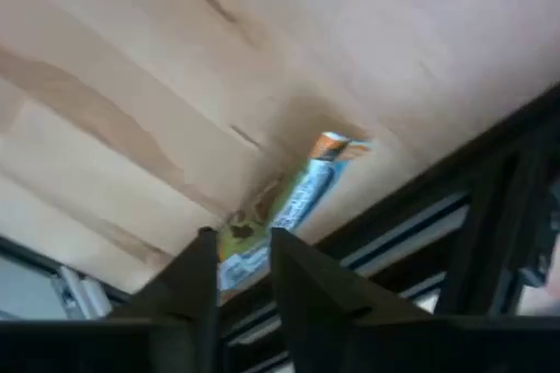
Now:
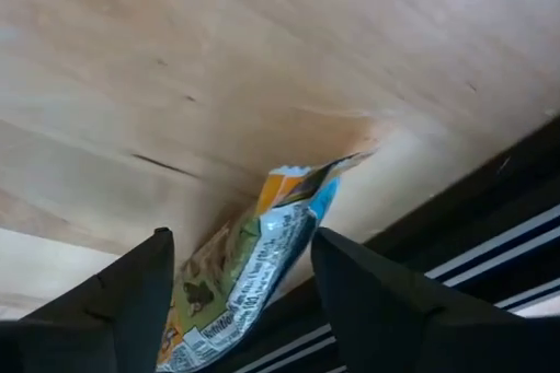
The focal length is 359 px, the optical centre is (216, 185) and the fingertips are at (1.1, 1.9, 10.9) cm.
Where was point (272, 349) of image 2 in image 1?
[273, 301]
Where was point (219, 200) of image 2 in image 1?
[269, 168]
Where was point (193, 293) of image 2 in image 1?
[237, 232]
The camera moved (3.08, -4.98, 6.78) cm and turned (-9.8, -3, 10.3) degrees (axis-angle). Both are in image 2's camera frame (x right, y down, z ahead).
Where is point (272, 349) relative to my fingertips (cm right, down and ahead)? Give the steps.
Same point in image 1: (273, 301)
Lens distortion: small
Without the rotation = (273, 301) rotated by (9.8, 3, -10.3) degrees = (304, 224)
Disparity in y = 224 - 349 = -125 px
Pixels from centre = 224 - 185 = 39 px
Depth = (focal length * move down - pixels from centre * move ahead) / disparity = (359 * (-4.98) - 39 * 6.78) / (-125) = (-1787.82 - 264.42) / (-125) = -2052.24 / (-125) = 16.4 cm
Right of the camera = (x - centre x) * depth / focal length = (272 - 216) * 16.4 / 359 = 2.6 cm
Down from the camera = (y - centre y) * depth / focal length = (349 - 185) * 16.4 / 359 = 7.5 cm
Offset = (right, down, depth) - fingertips = (2.6, 7.5, 16.4) - (1.1, 1.9, 10.9) = (1.5, 5.6, 5.5) cm
Between the fingers? no
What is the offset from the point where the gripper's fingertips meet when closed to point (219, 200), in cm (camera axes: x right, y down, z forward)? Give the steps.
Same point in image 1: (269, 168)
Lens distortion: small
Without the rotation = (269, 168) rotated by (9.8, 3, -10.3) degrees = (280, 94)
Disparity in y = 94 - 200 = -106 px
Pixels from centre = 94 - 185 = -91 px
Depth = (focal length * move down - pixels from centre * move ahead) / disparity = (359 * (-4.98) - (-91) * 6.78) / (-106) = (-1787.82 - (-616.98)) / (-106) = -1170.84 / (-106) = 11.0 cm
Right of the camera = (x - centre x) * depth / focal length = (219 - 216) * 11.0 / 359 = 0.1 cm
Down from the camera = (y - centre y) * depth / focal length = (200 - 185) * 11.0 / 359 = 0.5 cm
Offset = (right, down, depth) - fingertips = (0.1, 0.5, 11.0) - (1.1, 1.9, 10.9) = (-1.0, -1.4, 0.1) cm
Between the fingers? maybe
